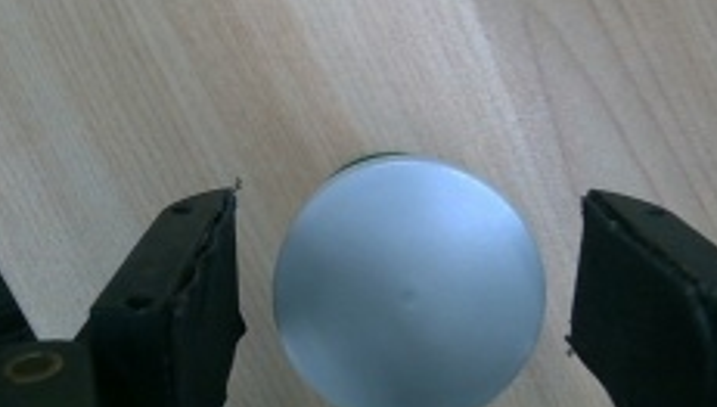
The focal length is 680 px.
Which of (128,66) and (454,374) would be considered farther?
(128,66)

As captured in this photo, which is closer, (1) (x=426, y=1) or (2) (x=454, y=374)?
(2) (x=454, y=374)

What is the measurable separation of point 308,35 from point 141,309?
0.297ft

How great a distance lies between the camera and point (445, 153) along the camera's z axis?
0.491 feet

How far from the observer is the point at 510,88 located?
148 millimetres

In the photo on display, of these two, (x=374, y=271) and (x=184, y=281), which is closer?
(x=184, y=281)

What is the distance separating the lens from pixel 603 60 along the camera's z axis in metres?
0.15

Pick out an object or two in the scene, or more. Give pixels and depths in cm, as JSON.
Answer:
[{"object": "silver round-topped can", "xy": [408, 290], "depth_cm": 10.1}]

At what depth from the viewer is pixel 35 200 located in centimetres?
15.0

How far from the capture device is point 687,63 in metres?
0.15

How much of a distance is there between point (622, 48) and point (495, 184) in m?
0.04

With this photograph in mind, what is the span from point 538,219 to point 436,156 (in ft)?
0.09

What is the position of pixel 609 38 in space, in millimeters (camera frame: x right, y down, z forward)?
(55, -36, 147)

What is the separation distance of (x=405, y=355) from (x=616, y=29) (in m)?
0.09

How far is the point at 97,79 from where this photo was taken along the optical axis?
0.15m

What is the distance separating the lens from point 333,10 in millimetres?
146

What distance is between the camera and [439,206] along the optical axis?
0.10m

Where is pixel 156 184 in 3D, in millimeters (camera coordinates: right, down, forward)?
(-45, -4, 150)
